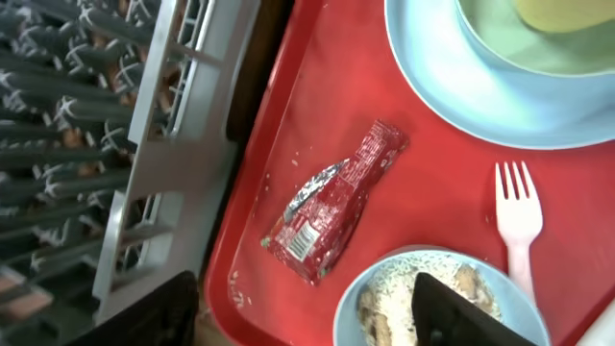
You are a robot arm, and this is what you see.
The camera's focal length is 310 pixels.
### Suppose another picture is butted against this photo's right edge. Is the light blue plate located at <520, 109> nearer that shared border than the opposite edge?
Yes.

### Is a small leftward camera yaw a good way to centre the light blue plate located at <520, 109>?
No.

